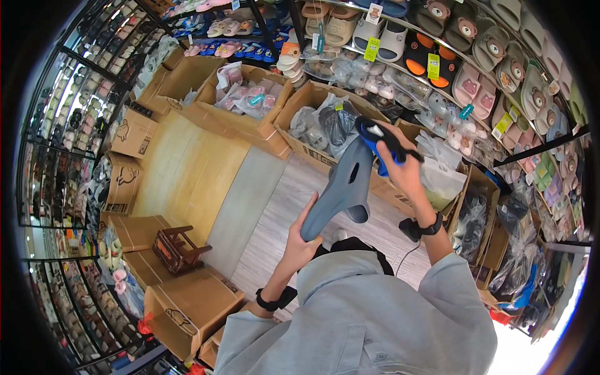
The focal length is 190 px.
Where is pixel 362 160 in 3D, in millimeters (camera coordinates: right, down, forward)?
(111, -61, 353)

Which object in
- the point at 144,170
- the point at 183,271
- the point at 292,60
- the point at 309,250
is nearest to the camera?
the point at 309,250

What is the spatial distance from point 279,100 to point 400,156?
2.955 ft

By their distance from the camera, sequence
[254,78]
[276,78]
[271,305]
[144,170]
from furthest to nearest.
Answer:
[144,170]
[254,78]
[276,78]
[271,305]

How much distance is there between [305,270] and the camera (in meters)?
0.631

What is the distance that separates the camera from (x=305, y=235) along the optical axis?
36.5 cm

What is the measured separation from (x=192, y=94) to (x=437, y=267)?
2.071 meters

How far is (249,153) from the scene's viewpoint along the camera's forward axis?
1.773 metres

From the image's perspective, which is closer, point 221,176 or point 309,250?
point 309,250

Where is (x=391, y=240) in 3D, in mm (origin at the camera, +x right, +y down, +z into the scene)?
(736, 407, 1460)

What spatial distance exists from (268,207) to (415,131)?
130.6cm

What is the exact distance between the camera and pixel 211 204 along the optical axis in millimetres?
1766

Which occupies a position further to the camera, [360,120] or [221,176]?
[221,176]

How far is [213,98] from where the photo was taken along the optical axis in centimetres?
120.9

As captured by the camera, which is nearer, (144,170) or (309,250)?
(309,250)

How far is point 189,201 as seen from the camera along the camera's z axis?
5.862 feet

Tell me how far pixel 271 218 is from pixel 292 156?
1.892 feet

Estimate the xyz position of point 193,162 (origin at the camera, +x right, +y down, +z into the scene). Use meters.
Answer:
(-1.199, -0.324, 1.821)

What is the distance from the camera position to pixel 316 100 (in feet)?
4.161

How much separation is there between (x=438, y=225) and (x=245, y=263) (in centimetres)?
167.2

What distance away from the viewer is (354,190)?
0.362 meters

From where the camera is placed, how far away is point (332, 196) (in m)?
0.356

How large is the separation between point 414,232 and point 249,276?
1574 millimetres
